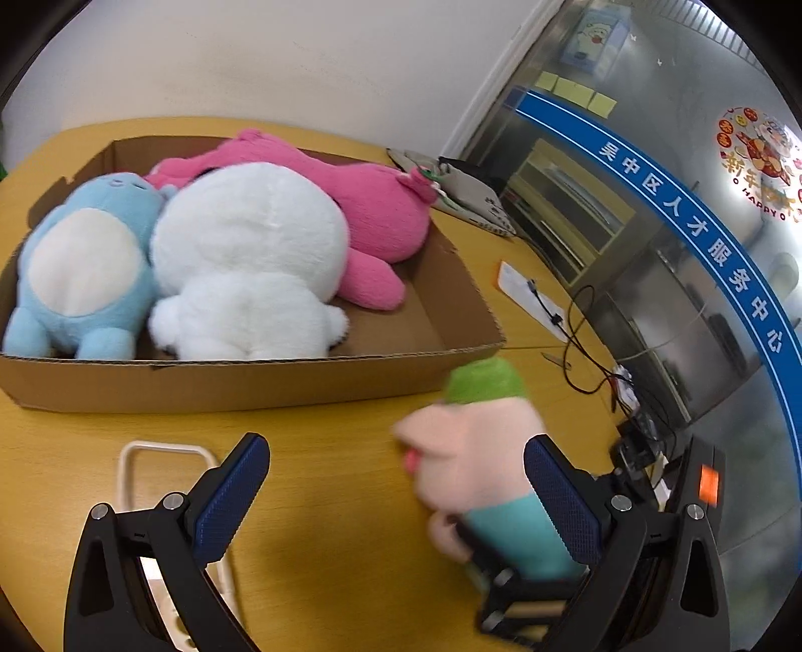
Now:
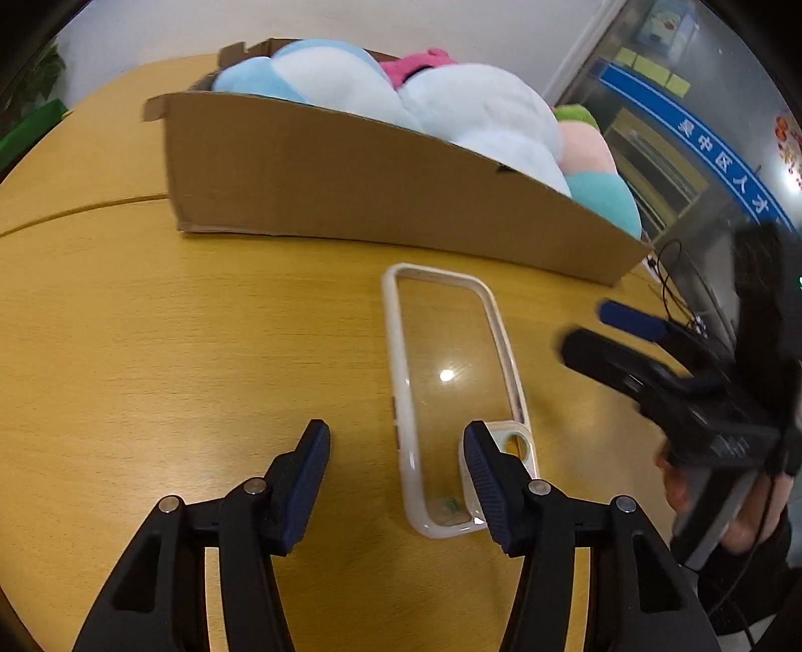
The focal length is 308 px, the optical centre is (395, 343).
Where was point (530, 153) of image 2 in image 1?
[243, 297]
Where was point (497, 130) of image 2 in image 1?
[207, 277]
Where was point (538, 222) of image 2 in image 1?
[250, 387]
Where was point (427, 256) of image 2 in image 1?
[166, 421]
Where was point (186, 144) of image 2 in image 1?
out of view
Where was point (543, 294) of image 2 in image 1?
[305, 441]
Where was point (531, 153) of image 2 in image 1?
[245, 296]
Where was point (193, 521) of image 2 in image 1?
on the gripper
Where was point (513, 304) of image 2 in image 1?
hidden
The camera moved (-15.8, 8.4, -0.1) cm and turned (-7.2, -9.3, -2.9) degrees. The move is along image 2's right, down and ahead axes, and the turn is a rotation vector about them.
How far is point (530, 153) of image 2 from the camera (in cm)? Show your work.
Same point in image 1: (243, 297)
Lens distortion: too large to triangulate
Estimated depth ≈ 17.6 cm
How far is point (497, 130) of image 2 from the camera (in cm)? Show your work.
Same point in image 1: (207, 277)
Lens distortion: too large to triangulate
Estimated depth ≈ 17.1 cm
